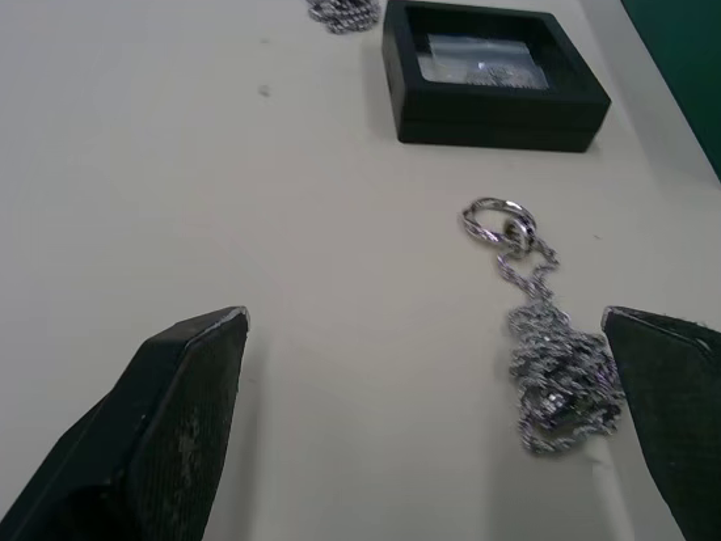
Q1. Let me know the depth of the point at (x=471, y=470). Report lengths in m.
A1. 0.098 m

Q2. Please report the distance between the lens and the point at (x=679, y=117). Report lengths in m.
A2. 0.193 m

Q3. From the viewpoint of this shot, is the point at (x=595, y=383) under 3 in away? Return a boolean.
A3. false

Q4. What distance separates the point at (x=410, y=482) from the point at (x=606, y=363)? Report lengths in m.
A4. 0.050 m

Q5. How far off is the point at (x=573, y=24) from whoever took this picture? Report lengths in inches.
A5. 9.4 in

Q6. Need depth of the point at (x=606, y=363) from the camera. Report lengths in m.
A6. 0.110 m

